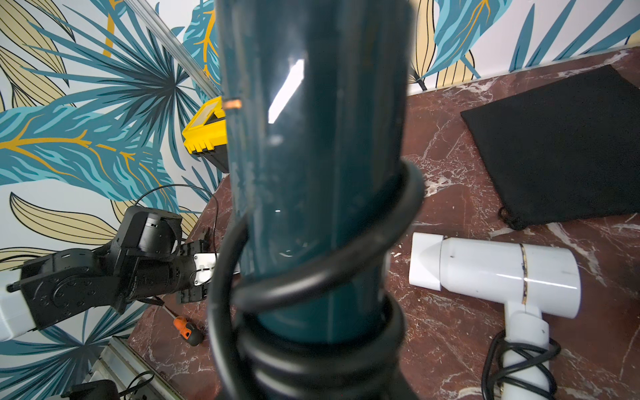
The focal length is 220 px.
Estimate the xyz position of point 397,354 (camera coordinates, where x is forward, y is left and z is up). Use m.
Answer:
(0.066, -0.024, -0.043)

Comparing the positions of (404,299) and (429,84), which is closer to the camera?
(404,299)

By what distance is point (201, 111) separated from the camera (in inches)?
27.39

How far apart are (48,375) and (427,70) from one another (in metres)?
1.094

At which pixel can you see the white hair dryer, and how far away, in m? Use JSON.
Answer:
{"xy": [492, 273], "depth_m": 0.251}

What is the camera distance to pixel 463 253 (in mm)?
272

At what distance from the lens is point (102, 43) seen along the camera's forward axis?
570mm

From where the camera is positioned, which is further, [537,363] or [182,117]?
[182,117]

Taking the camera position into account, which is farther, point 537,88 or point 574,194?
point 537,88

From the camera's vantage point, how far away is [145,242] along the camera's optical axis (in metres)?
0.326

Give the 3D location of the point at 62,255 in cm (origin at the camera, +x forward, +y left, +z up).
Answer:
(29.1, 32.6, -7.1)

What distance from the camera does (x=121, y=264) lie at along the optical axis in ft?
1.017

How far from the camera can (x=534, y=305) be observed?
0.234m

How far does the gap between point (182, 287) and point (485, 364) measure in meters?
0.438

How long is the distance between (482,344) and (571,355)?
0.076 metres

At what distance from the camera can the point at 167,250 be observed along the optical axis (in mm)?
348

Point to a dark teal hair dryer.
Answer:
(312, 173)

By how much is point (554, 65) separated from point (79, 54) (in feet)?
3.366

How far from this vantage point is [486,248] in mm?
266
